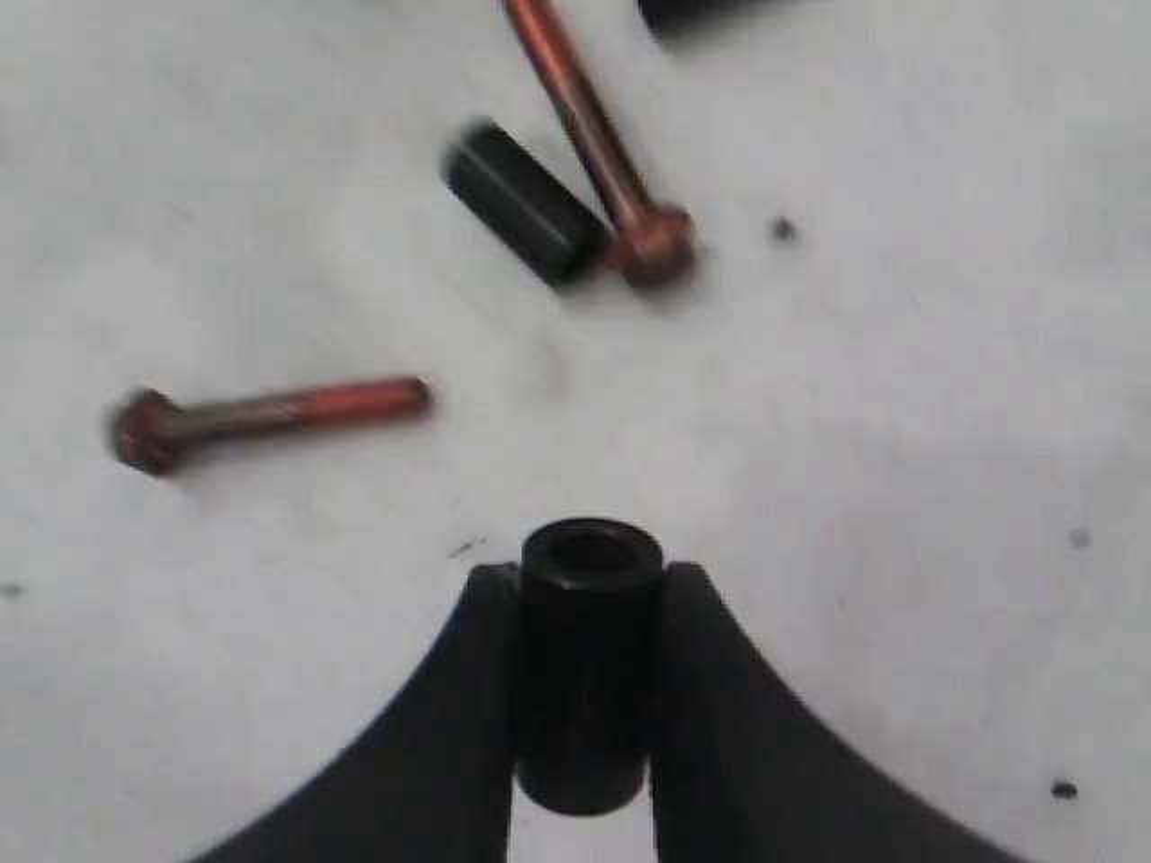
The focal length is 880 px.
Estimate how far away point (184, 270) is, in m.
0.223
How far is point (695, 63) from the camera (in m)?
0.198
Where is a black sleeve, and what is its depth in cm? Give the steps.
Pixel: (585, 693)
Endpoints: (566, 813), (600, 518)
Size in the image = √((600 − 566)² + (813 − 518)²) = 297 px
True size ≈ 3.5 cm
Distance = focal length × true size ÷ size in the image = 880 × 3.5 ÷ 297 = 10.4 cm
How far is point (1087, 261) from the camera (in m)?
0.178
